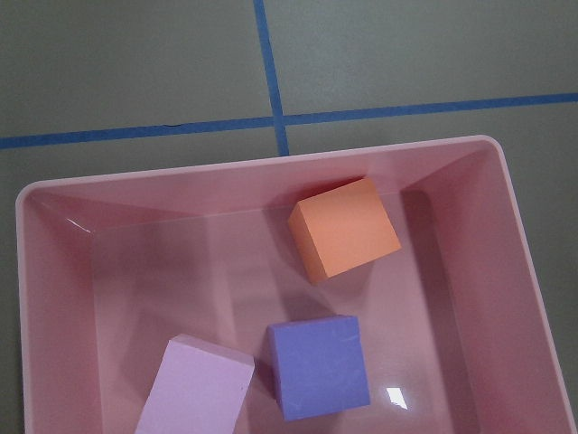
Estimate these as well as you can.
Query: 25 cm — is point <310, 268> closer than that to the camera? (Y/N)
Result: N
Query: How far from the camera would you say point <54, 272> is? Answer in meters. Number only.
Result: 0.282
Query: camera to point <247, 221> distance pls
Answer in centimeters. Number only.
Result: 36.8
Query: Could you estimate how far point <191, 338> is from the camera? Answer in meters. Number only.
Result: 0.329
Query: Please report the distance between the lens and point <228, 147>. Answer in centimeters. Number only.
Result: 38.4
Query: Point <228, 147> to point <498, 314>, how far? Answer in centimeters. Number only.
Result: 26.4
